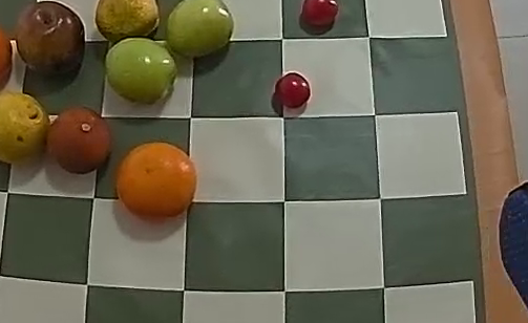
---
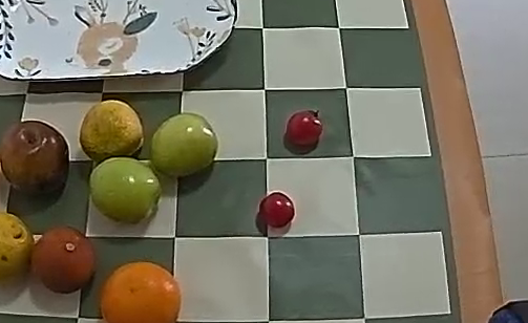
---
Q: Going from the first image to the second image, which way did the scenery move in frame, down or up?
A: down
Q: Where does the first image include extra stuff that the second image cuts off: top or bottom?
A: bottom
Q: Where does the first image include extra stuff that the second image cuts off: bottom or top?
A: bottom
